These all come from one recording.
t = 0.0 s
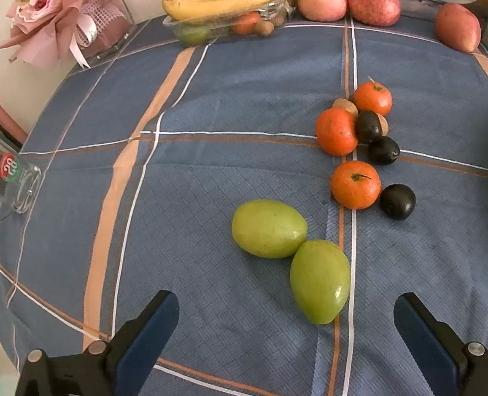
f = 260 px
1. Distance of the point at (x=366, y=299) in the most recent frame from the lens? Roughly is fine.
About 6 inches
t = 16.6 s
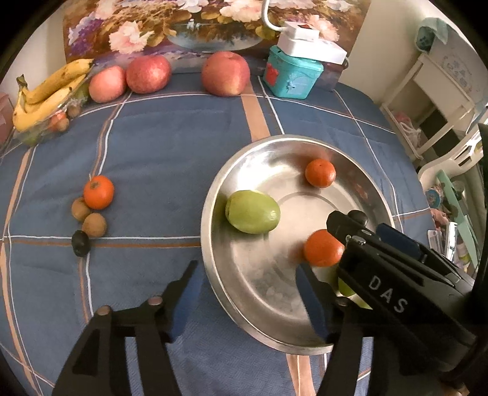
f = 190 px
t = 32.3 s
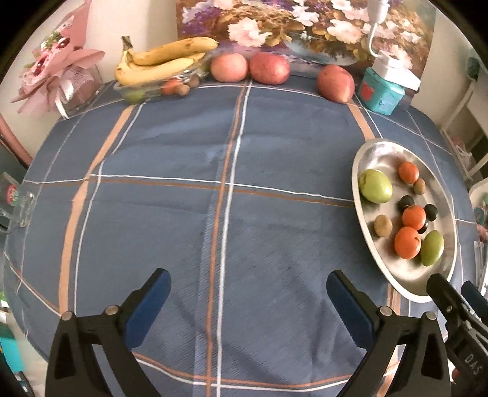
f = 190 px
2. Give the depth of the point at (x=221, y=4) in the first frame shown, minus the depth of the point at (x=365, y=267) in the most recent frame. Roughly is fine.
4 inches
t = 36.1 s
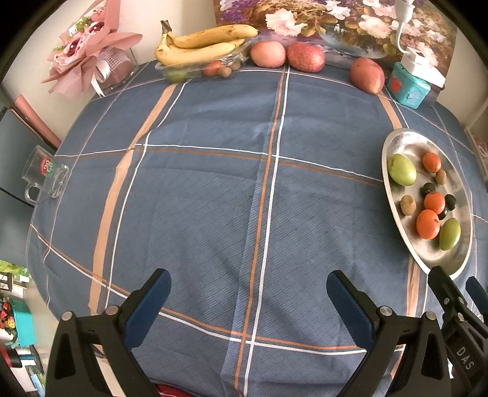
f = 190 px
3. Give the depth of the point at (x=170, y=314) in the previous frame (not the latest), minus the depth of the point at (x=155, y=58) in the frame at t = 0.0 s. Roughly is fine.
-8 inches
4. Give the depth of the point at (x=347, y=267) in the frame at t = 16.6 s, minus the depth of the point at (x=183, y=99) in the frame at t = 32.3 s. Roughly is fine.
-8 inches
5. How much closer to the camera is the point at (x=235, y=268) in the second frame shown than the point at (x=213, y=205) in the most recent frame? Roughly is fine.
2 inches
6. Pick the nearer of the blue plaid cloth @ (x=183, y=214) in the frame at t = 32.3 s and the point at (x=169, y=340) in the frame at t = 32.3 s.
The point at (x=169, y=340) in the frame at t = 32.3 s
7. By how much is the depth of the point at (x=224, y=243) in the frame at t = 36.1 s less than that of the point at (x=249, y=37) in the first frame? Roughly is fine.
5 inches
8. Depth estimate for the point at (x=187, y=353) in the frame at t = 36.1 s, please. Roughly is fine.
About 6 inches
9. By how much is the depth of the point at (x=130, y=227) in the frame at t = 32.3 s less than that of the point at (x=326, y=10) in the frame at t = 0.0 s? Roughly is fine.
4 inches
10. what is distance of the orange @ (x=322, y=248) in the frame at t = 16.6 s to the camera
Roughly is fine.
About 6 inches
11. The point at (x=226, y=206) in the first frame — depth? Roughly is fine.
About 8 inches
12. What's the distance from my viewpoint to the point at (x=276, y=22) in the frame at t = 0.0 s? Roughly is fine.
About 12 inches
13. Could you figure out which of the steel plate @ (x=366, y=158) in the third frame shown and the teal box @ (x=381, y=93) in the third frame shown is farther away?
The teal box
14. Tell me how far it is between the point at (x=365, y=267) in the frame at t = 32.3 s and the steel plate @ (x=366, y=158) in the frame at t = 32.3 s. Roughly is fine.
About 5 inches
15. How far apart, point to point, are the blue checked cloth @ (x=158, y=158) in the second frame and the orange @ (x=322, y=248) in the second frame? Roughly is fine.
About 8 inches
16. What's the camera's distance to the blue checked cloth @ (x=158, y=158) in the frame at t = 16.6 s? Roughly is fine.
About 7 inches
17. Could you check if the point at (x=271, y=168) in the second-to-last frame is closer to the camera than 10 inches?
Yes
